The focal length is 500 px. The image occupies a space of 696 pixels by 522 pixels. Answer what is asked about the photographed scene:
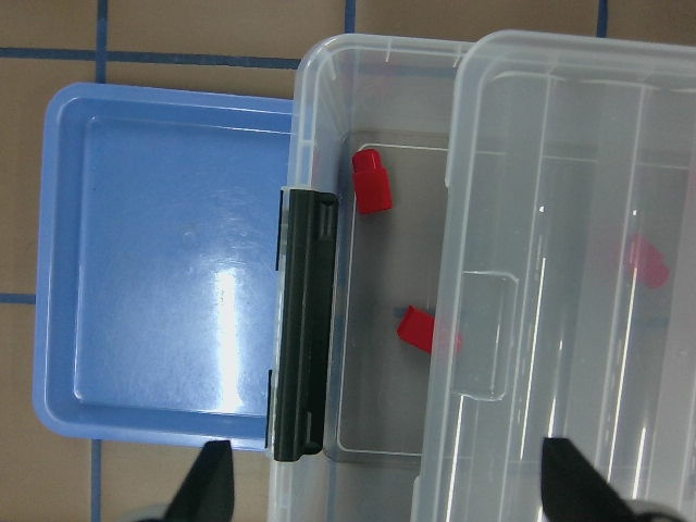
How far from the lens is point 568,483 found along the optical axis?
0.417 ft

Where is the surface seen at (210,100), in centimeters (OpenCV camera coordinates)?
(-13.0, -14.7, 46.2)

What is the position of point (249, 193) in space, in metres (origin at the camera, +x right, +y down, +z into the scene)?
(-0.100, -0.066, 0.489)

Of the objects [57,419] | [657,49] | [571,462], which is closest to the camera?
[571,462]

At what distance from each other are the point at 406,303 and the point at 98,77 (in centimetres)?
36.9

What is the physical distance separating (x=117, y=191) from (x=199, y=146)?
91 mm

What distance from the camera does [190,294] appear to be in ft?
1.622

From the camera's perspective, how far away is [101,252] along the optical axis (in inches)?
19.34

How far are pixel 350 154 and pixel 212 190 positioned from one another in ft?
0.454

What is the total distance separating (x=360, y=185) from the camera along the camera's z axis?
17.89 inches

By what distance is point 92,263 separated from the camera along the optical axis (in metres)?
0.492

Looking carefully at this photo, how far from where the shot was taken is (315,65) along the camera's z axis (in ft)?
1.033

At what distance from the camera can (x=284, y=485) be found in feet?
1.076

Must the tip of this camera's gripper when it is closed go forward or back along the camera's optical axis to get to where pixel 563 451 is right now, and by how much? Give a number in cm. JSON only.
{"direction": "back", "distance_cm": 2.5}

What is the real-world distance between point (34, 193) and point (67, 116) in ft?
0.276

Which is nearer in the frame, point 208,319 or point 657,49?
point 657,49

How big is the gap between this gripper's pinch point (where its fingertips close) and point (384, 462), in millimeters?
374

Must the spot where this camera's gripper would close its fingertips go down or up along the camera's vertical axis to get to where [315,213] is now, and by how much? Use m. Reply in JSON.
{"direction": "up", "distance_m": 0.088}

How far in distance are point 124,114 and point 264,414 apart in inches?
12.63

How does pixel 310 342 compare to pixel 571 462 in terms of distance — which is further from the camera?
pixel 310 342

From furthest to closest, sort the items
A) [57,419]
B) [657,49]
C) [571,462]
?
[57,419] > [657,49] > [571,462]

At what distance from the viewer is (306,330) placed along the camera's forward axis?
0.323 metres

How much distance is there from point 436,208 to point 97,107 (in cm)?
33.4

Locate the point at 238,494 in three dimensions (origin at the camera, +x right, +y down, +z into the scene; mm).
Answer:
(-115, 236, 506)

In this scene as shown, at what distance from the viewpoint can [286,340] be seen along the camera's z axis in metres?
0.322

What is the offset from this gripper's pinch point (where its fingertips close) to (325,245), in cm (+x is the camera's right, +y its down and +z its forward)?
(-2.9, -6.8, 16.7)

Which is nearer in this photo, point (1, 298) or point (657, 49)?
point (657, 49)
